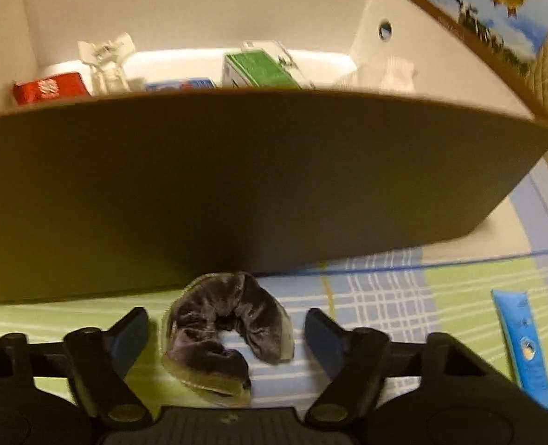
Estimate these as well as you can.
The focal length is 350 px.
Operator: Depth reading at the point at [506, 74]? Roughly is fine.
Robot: approximately 18 cm
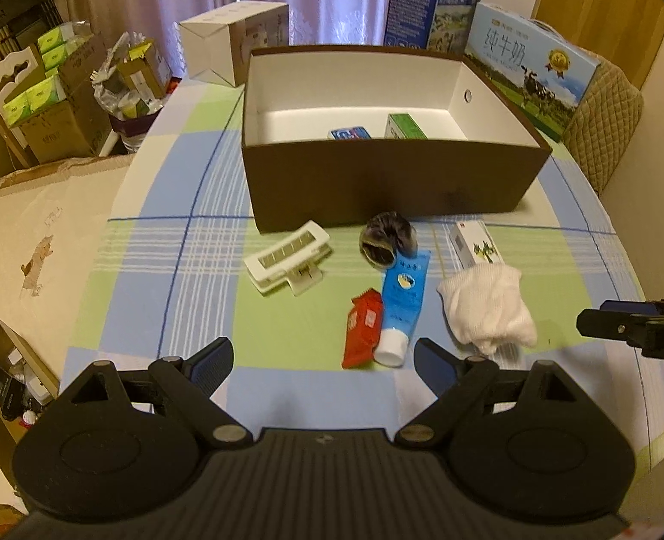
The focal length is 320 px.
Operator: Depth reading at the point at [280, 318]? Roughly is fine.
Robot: approximately 30 cm
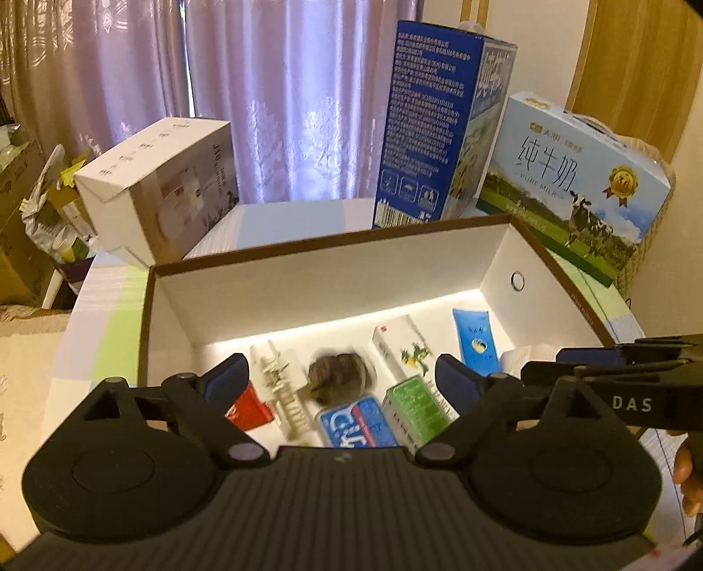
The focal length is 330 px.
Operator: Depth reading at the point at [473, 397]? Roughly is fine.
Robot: approximately 10 cm
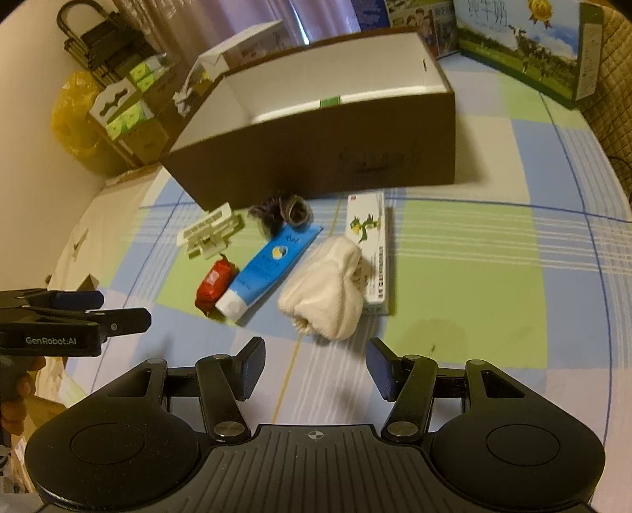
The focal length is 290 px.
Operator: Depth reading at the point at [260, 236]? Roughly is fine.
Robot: approximately 36 cm
